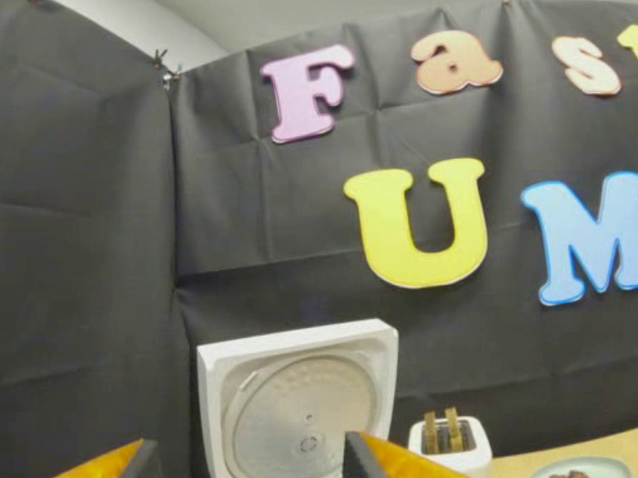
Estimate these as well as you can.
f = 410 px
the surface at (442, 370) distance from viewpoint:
87.4 cm
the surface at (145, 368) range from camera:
92.5 cm
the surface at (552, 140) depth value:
88.4 cm
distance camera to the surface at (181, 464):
91.3 cm
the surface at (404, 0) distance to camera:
225.9 cm
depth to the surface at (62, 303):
74.8 cm
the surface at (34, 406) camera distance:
59.8 cm
